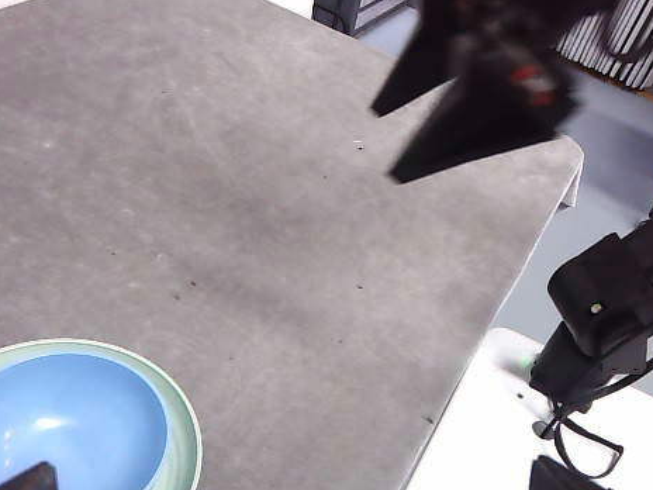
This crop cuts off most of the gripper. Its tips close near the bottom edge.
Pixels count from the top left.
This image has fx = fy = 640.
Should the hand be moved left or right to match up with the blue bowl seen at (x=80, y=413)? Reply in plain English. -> Left, as far as I can tell.
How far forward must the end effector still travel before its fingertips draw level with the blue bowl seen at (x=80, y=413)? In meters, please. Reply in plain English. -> Estimated 0.316 m.
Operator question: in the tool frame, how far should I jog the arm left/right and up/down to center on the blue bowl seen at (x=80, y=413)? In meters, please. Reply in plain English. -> You'd move 0.161 m left and 0.157 m down.
